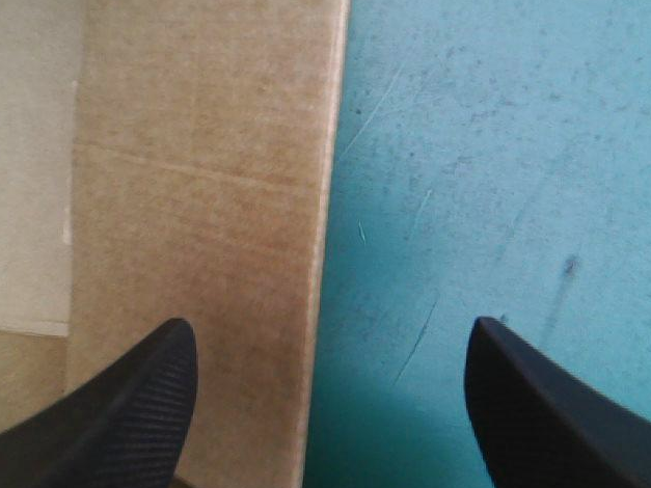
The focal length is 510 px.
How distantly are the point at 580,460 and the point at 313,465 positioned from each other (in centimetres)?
19.9

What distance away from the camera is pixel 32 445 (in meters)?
0.07

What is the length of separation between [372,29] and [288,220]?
135mm

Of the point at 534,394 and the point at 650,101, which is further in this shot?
the point at 650,101

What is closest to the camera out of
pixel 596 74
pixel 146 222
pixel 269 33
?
pixel 269 33

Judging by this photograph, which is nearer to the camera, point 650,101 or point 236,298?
point 236,298

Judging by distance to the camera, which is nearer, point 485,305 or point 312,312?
point 312,312

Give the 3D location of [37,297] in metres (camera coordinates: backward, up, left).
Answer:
(-0.247, -0.025, 0.137)

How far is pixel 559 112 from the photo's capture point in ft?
0.75

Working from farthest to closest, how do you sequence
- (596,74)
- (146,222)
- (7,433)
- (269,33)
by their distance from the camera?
(596,74), (146,222), (269,33), (7,433)

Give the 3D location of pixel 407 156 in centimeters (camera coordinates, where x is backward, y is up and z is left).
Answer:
(-23.3, 4.0, -3.7)

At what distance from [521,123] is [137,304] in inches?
6.95

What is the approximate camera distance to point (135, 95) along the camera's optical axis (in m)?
0.15

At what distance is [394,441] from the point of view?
250mm

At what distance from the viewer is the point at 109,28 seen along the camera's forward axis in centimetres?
15.5

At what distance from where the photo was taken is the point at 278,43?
127 millimetres

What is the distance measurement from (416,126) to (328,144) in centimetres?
11.7

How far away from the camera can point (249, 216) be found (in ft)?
0.45

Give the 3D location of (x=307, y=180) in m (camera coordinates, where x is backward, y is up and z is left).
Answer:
(-0.128, 0.016, 0.004)

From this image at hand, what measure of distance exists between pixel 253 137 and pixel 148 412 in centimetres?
7.1

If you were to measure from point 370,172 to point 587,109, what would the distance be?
9.9 centimetres

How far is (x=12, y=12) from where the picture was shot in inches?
9.15

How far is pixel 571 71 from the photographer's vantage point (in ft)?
0.74
